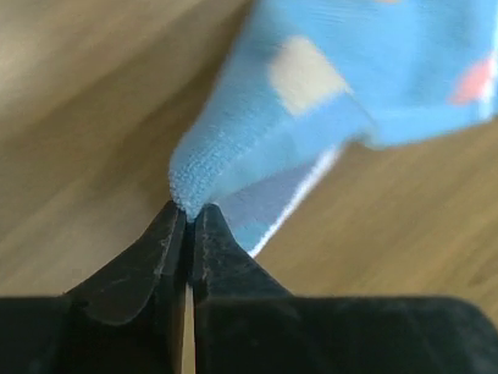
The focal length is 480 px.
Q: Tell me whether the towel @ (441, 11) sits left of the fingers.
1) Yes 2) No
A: 2
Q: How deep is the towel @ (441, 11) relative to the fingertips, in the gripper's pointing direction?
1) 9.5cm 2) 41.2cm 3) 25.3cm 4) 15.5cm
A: 1
